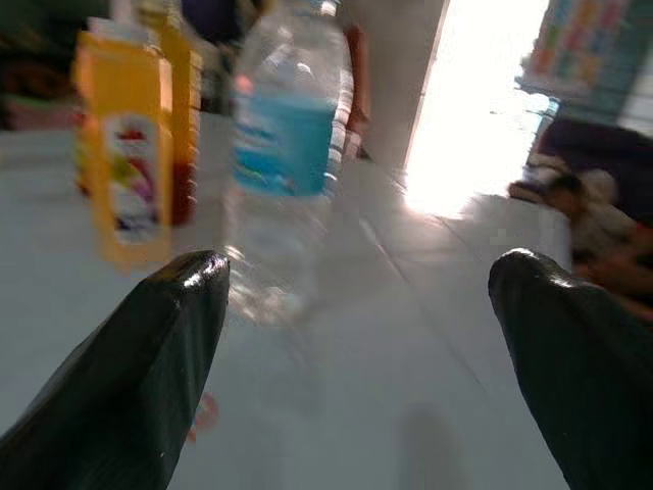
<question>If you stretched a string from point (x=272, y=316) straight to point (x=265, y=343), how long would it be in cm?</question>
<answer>Somewhere around 2.8 cm.</answer>
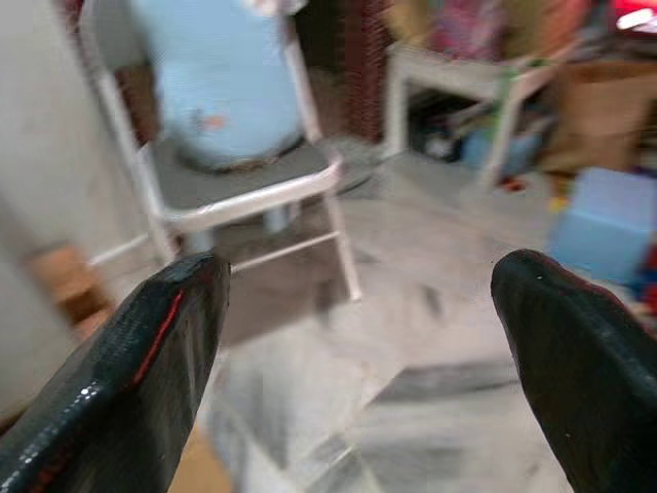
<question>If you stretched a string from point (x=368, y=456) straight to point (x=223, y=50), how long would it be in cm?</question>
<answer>Somewhere around 87.1 cm.</answer>
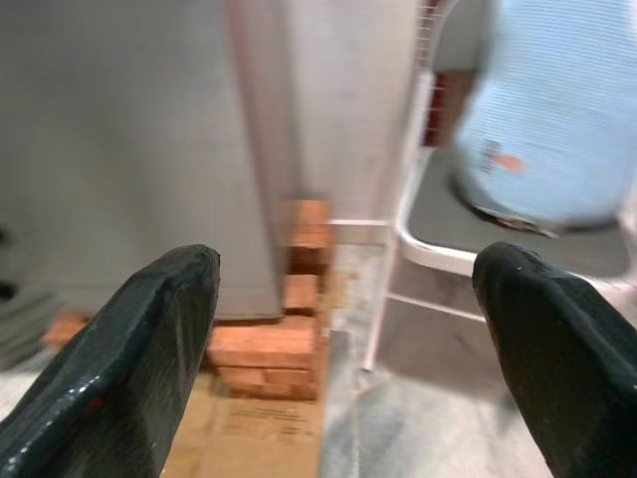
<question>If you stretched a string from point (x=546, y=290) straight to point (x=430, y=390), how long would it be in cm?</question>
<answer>Somewhere around 93.0 cm.</answer>
